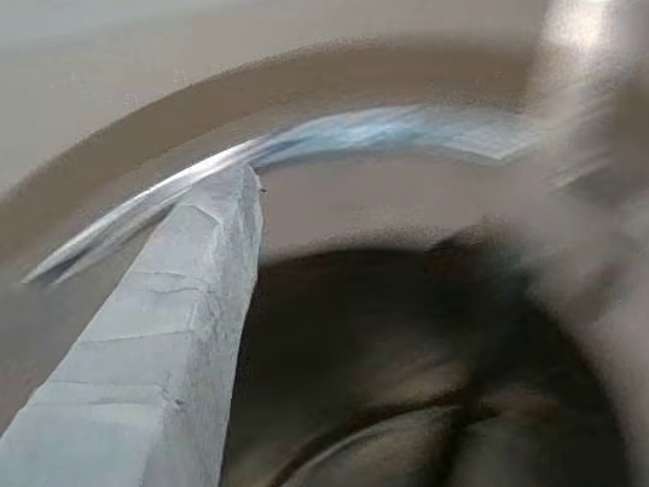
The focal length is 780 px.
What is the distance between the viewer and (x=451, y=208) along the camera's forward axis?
0.231m

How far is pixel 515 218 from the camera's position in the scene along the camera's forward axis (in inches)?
8.84

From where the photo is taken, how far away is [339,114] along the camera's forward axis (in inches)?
10.11

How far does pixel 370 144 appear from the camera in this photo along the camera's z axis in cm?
25.0

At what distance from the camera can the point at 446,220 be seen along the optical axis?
0.229 meters

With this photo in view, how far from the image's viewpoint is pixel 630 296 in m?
0.205

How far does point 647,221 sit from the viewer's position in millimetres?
216

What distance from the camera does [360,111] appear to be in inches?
10.09

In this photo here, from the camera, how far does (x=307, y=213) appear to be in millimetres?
242
